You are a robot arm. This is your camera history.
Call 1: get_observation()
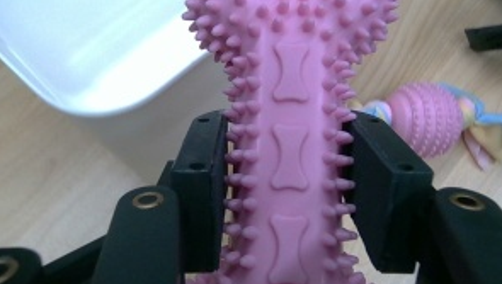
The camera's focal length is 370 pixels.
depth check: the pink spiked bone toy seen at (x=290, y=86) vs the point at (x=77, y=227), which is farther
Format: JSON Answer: {"estimate": "point at (x=77, y=227)"}
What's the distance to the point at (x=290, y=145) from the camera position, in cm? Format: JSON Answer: {"estimate_cm": 7.9}
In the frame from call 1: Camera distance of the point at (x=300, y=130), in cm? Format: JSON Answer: {"estimate_cm": 7.9}
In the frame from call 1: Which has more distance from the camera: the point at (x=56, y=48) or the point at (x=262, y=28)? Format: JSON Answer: {"estimate": "point at (x=56, y=48)"}
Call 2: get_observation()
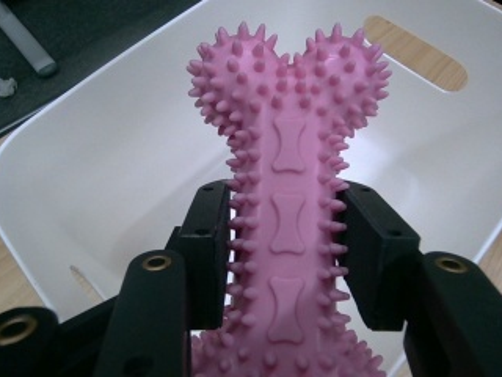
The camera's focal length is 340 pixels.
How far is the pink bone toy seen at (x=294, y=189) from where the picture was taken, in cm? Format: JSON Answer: {"estimate_cm": 8.0}
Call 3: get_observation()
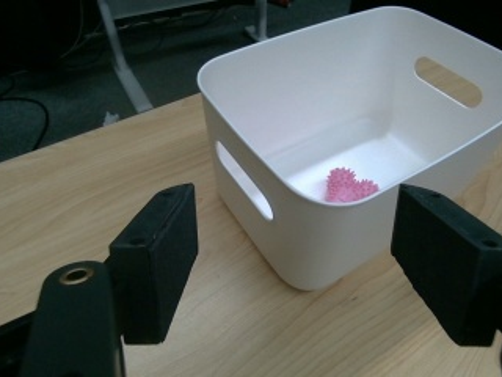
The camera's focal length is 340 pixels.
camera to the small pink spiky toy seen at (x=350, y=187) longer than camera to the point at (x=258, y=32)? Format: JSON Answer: {"estimate": false}
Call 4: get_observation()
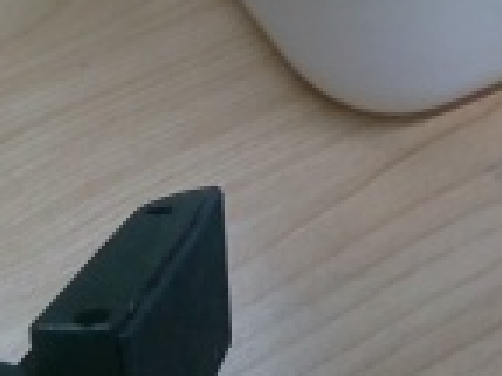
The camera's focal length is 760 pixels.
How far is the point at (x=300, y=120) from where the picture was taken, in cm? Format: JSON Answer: {"estimate_cm": 20.7}
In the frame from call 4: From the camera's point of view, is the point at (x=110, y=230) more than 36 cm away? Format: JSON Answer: {"estimate": false}
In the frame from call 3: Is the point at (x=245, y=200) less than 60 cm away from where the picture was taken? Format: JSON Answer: {"estimate": true}
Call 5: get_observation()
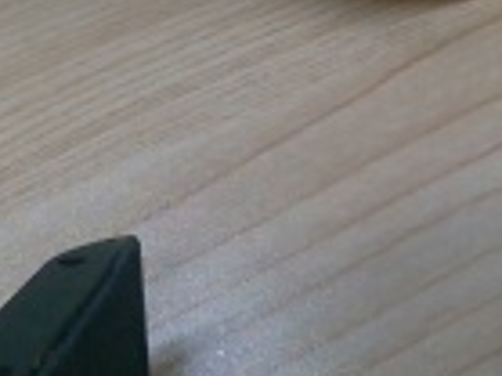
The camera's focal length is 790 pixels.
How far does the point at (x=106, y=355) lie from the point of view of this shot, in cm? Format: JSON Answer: {"estimate_cm": 7.9}
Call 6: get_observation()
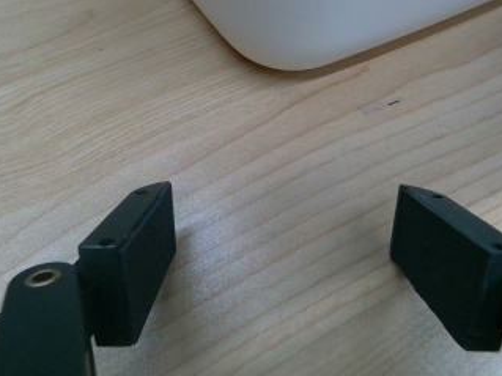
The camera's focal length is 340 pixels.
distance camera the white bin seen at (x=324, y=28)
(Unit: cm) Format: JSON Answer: {"estimate_cm": 11.7}
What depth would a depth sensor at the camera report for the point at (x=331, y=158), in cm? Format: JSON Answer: {"estimate_cm": 12.3}
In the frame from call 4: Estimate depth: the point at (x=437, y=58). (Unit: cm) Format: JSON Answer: {"estimate_cm": 17.8}
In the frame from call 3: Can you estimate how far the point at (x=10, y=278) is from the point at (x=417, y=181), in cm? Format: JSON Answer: {"estimate_cm": 35.5}
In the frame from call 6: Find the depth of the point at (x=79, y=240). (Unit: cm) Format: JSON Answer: {"estimate_cm": 10.7}
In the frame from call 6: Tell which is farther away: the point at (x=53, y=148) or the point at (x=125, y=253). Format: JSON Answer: {"estimate": "point at (x=53, y=148)"}
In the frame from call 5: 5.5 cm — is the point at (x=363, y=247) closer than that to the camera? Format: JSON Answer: {"estimate": false}
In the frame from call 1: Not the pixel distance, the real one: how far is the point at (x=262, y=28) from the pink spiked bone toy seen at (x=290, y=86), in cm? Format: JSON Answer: {"estimate_cm": 1.5}
